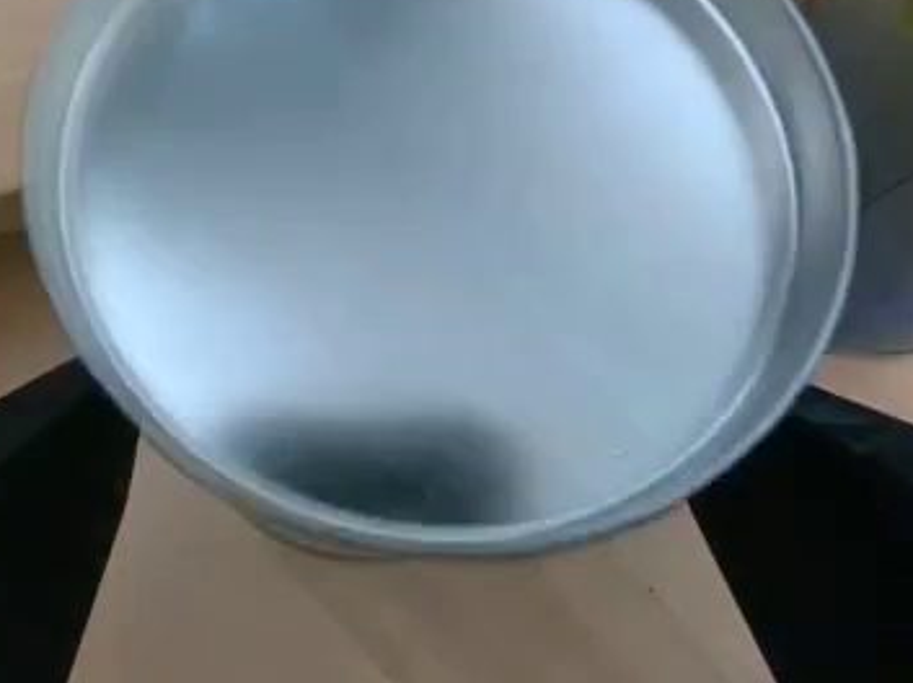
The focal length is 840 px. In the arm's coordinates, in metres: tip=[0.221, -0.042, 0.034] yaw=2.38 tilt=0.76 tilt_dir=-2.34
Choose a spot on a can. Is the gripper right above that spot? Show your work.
Can: at (435, 166)
Spot straight below the gripper: (414, 368)
Offset right in the image ≈ -0.001 m
Offset up in the image ≈ 0.011 m
Image right, in the arm's axes = (cos(yaw), sin(yaw)) = (cos(2.38), sin(2.38)) = (-0.724, 0.690)
Image up, in the arm's axes = (-sin(yaw), cos(yaw)) = (-0.690, -0.724)
Move = offset right * image right + offset up * image up = -0.001 * (-0.724, 0.690) + 0.011 * (-0.690, -0.724) = (-0.007, -0.009) m
Target = tip + move = (0.221, -0.042) + (-0.007, -0.009) = (0.214, -0.051) m
Length of the move = sqrt((-0.007)^2 + (-0.009)^2) = 0.011 m
Lined up (within 0.02 m)? 0.011 < 0.02, so yes
